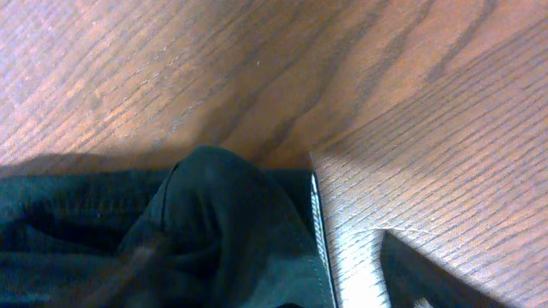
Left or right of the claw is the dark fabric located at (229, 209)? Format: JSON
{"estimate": "left"}
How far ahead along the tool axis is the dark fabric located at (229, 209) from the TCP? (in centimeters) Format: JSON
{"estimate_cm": 5.1}
